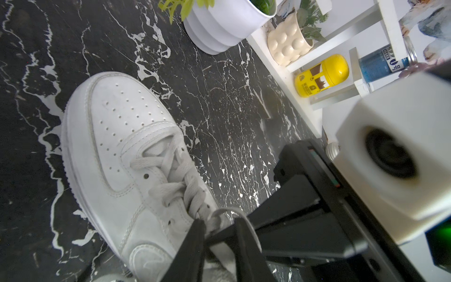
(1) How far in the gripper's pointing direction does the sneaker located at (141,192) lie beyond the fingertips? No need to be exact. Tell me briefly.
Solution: About 28 millimetres, forward only.
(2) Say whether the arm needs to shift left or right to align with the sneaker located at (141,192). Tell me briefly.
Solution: Left, I think.
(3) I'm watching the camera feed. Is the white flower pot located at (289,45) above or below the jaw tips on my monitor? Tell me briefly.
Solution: The white flower pot located at (289,45) appears above the jaw tips in the photo.
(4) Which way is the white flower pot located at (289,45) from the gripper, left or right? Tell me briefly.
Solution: I'd say right.
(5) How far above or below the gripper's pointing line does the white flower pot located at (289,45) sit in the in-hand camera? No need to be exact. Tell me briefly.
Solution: Roughly 103 millimetres up.
